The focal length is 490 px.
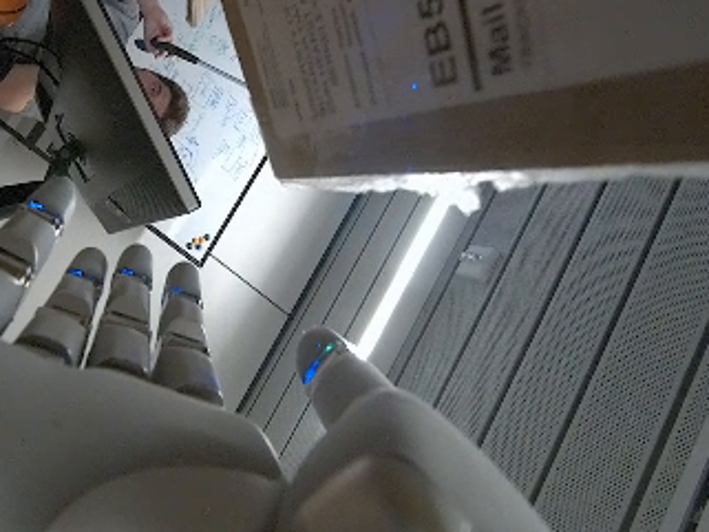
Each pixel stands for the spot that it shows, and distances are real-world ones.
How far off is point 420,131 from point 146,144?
665 millimetres

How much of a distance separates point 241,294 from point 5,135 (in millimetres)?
1278

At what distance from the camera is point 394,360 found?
204.9 cm

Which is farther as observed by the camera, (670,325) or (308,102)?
(670,325)

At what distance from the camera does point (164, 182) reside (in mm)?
696

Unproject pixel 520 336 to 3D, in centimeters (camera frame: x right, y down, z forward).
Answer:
(48.7, 20.5, 176.2)

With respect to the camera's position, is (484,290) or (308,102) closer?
(308,102)

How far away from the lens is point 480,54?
9.4 cm

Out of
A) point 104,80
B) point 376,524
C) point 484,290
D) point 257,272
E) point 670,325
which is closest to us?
point 376,524

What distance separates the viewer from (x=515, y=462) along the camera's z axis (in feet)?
5.13

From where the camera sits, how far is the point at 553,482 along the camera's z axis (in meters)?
1.48

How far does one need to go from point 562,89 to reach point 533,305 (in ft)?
5.87

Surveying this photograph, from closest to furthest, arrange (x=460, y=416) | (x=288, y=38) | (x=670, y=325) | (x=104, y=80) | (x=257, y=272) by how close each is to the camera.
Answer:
(x=288, y=38), (x=104, y=80), (x=670, y=325), (x=460, y=416), (x=257, y=272)

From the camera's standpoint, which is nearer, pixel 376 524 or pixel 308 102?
pixel 376 524

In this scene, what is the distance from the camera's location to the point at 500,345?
1791mm

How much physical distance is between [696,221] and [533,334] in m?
0.48

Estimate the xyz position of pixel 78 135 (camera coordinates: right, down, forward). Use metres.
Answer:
(-0.510, -0.226, 0.810)

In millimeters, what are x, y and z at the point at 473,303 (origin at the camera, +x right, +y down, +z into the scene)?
(394, 123, 1951)

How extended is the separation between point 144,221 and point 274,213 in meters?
1.68

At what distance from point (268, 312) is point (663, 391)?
159.8 centimetres

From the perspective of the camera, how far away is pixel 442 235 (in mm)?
2213

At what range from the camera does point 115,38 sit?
2.029 ft

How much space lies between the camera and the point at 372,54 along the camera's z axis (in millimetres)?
113
